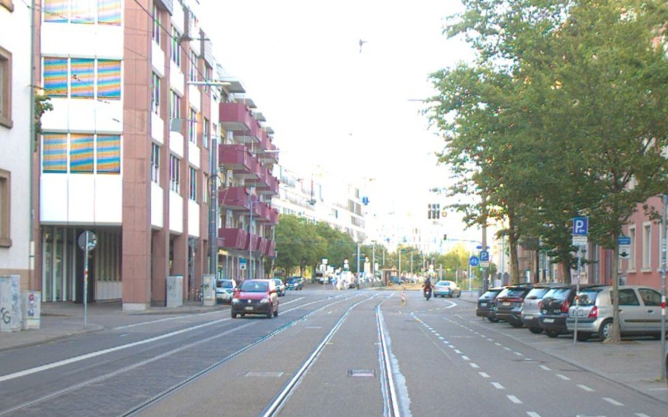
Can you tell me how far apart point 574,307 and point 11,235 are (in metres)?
15.9

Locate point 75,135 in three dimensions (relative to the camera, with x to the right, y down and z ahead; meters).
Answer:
(-12.10, -3.23, 52.87)

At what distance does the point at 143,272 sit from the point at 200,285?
662 inches

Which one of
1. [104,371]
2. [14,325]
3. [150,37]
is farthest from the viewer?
[150,37]

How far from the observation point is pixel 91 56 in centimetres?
5294

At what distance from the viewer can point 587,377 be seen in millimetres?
18455

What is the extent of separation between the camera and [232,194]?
7691 centimetres

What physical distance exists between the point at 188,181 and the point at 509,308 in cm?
3007

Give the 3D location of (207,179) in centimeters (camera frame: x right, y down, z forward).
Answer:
(-819, -181, 7271)

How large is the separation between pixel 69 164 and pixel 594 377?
3842 centimetres

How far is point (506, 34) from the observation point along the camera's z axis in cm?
3559

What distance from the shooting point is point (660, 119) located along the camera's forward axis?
86.2ft

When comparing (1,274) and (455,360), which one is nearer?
(455,360)

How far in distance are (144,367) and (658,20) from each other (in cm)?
1031

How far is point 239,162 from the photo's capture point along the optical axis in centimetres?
7717

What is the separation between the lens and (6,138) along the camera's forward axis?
31.5 metres

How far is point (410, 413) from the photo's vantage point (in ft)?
41.3

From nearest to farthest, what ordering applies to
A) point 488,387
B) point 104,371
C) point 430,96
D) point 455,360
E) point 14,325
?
point 488,387 → point 104,371 → point 455,360 → point 14,325 → point 430,96

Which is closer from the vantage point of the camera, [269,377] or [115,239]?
[269,377]

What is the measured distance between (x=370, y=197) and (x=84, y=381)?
150 ft

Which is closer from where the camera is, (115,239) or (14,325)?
(14,325)

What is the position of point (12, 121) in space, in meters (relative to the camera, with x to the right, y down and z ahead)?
(-9.07, -2.31, 32.09)

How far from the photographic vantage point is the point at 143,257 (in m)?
52.6
